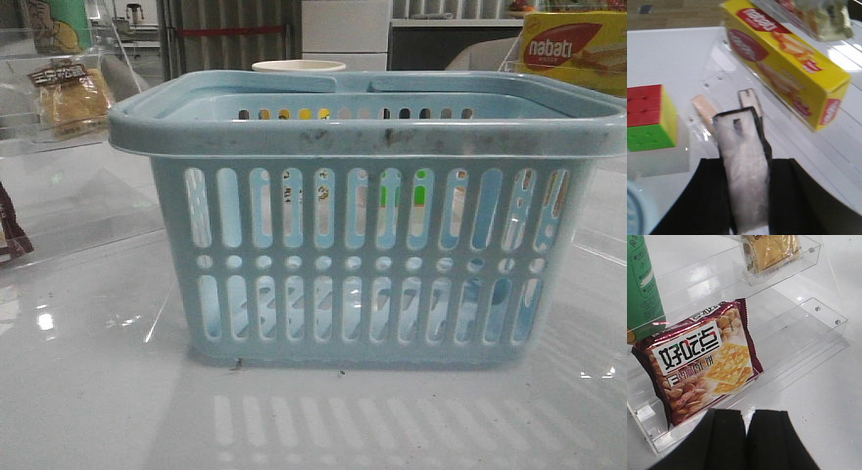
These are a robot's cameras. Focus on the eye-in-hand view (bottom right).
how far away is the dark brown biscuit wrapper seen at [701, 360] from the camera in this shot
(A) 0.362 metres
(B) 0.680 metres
A
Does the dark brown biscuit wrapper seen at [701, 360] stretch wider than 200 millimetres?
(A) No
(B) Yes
A
